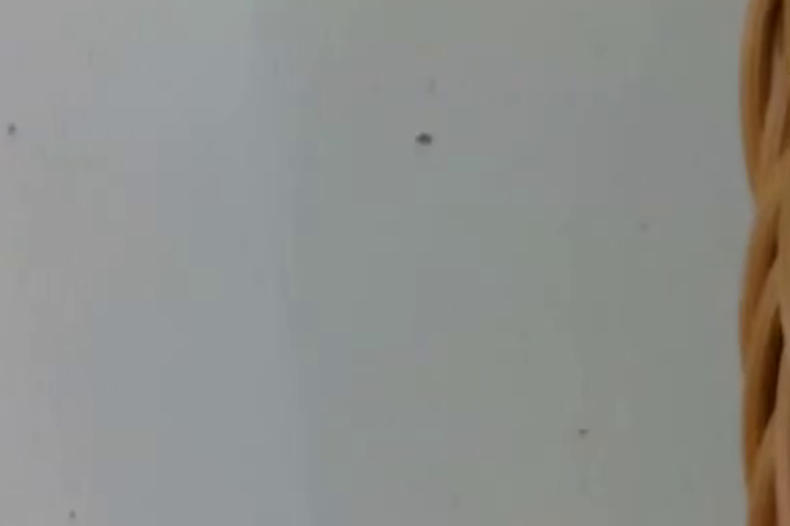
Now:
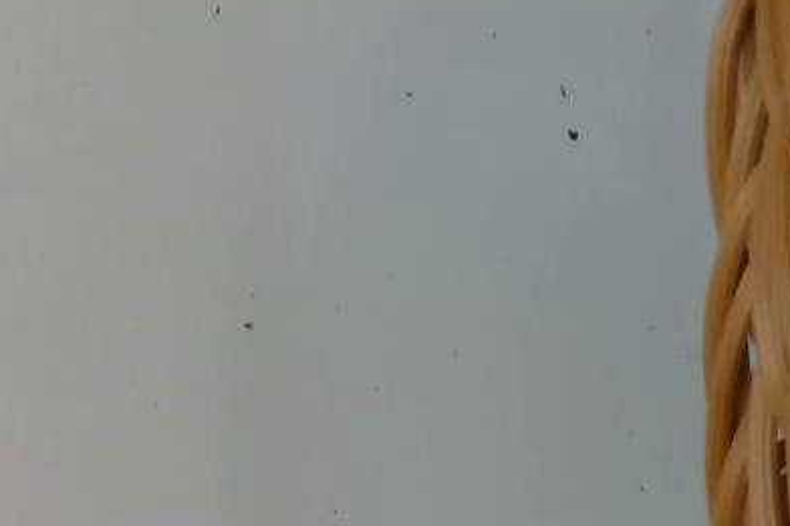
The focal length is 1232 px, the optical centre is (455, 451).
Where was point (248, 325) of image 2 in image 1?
[411, 140]
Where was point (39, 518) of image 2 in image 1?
[112, 468]
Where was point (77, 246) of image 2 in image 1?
[132, 42]
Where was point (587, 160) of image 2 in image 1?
out of view
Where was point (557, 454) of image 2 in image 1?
out of view
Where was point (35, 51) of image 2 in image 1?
out of view
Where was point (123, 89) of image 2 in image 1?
out of view
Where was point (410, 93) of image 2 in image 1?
out of view
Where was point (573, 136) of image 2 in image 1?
out of view
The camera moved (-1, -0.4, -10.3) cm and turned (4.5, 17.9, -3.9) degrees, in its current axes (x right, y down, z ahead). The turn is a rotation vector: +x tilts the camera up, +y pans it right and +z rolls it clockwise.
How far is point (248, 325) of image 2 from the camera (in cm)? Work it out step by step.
Match in image 1: (411, 140)
Lens distortion: small
Corrected for the turn = (411, 140) rotated by (-4.5, -17.9, 3.9) degrees = (32, 211)
Disparity in x = 32 - 248 = -216 px
Pixels from centre = 32 - 455 = -423 px
Depth = (focal length * move right - pixels from centre * move ahead) / disparity = (1232 * (-1) - (-423) * (-10.3)) / (-216) = (-1232 - 4356.9) / (-216) = -5588.9 / (-216) = 25.9 cm
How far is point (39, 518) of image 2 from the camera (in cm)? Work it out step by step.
Match in image 1: (112, 468)
Lens distortion: small
Corrected for the turn = (112, 468) rotated by (-4.5, -17.9, 3.9) degrees = (-365, 534)
Disparity in x = -365 - 39 = -404 px
Pixels from centre = -365 - 455 = -820 px
Depth = (focal length * move right - pixels from centre * move ahead) / disparity = (1232 * (-1) - (-820) * (-10.3)) / (-404) = (-1232 - 8446) / (-404) = -9678 / (-404) = 24.0 cm
